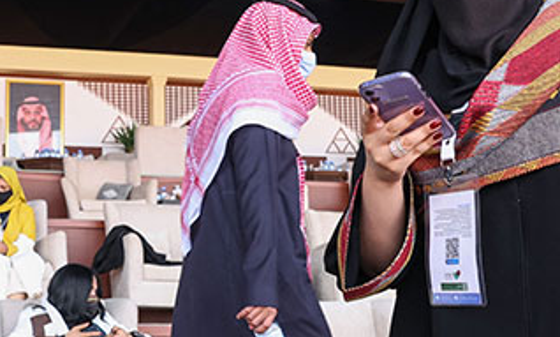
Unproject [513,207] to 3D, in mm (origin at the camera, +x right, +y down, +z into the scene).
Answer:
(258, 45, 1093)

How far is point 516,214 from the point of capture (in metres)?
1.09

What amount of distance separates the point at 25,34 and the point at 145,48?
1675 millimetres

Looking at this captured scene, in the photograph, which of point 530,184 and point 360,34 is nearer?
point 530,184

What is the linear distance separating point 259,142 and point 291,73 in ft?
0.78

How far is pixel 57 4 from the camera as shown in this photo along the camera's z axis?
40.5 feet

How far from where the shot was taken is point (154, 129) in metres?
9.28

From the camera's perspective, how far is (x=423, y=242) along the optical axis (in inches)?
46.5

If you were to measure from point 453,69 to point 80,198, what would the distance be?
6.52m

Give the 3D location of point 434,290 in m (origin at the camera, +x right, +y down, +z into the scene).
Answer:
(0.18, 0.14, 1.11)

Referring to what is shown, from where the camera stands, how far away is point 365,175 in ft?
3.86

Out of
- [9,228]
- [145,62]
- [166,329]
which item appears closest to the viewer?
[166,329]

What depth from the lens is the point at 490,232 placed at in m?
1.10

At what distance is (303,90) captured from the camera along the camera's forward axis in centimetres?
238

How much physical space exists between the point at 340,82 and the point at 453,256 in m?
10.4

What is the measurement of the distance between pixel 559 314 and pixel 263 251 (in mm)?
1101

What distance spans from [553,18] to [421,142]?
21 cm

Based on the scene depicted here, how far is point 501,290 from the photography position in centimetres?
107

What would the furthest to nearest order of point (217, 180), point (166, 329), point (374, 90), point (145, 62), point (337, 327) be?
point (145, 62), point (166, 329), point (337, 327), point (217, 180), point (374, 90)

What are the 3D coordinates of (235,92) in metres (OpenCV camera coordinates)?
(-0.11, -0.18, 2.30)

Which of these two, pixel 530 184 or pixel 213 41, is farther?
pixel 213 41

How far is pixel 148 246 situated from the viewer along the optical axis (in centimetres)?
522
